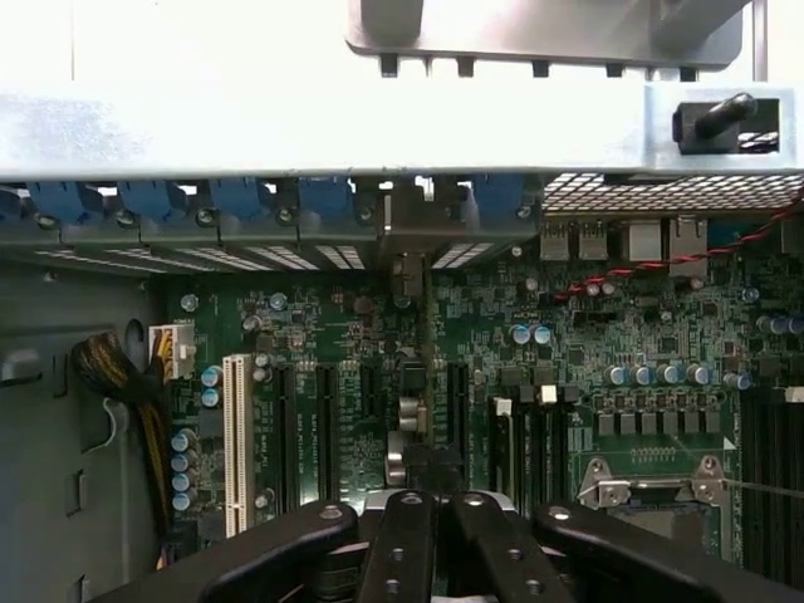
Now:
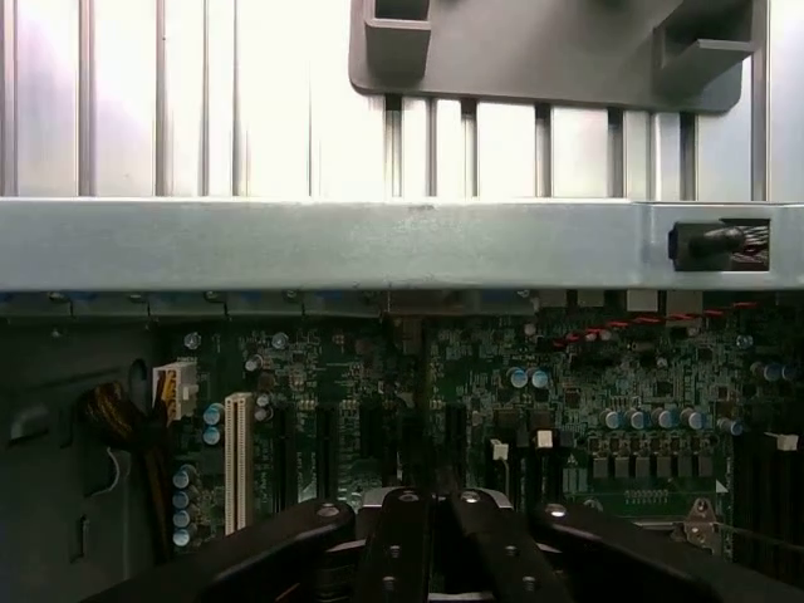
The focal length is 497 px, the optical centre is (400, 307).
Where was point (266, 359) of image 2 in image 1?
[265, 320]
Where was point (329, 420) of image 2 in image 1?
[329, 378]
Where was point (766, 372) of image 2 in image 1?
[773, 326]
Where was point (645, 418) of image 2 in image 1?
[650, 374]
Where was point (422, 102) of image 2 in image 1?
[418, 61]
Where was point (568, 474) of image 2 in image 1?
[573, 433]
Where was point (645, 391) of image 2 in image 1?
[649, 347]
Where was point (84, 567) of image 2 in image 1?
[82, 522]
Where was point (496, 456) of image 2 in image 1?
[500, 412]
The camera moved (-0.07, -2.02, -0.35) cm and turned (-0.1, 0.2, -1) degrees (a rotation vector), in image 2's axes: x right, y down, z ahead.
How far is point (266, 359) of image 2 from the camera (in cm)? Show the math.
Match in image 1: (265, 320)
Lens distortion: small
Corrected for the turn = (265, 320) rotated by (0.1, -0.2, 1) degrees = (263, 317)
Disparity in y = 317 − 359 = -42 px
Pixels from centre = 317 − 307 = 10 px
Depth = (focal length × move down − pixels from centre × move ahead) ÷ disparity = (497 × (-2.02) − 10 × (-0.35)) ÷ (-42) = (-1003.94 − (-3.5)) ÷ (-42) = -1000.44 ÷ (-42) = 23.8 cm
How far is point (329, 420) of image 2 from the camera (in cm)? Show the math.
Match in image 1: (329, 378)
Lens distortion: small
Corrected for the turn = (329, 378) rotated by (0.1, -0.2, 1) degrees = (326, 376)
Disparity in y = 376 − 420 = -44 px
Pixels from centre = 376 − 307 = 69 px
Depth = (focal length × move down − pixels from centre × move ahead) ÷ disparity = (497 × (-2.02) − 69 × (-0.35)) ÷ (-44) = (-1003.94 − (-24.15)) ÷ (-44) = -979.79 ÷ (-44) = 22.3 cm
